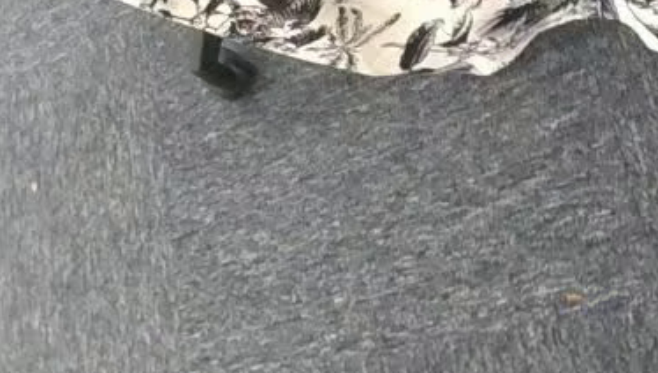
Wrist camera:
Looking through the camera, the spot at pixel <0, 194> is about 43.6 in away.
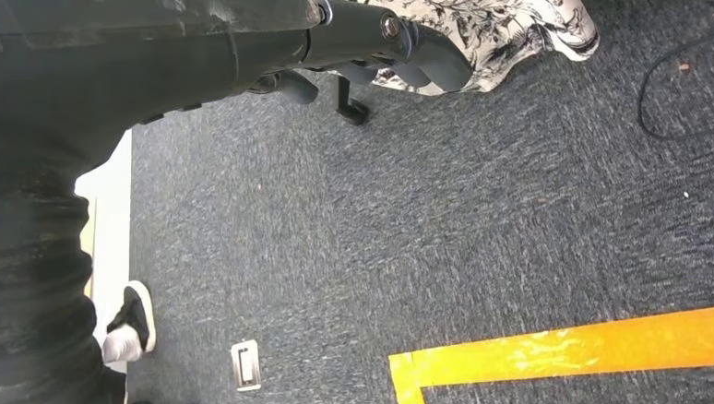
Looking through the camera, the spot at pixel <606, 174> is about 20.8 in away.
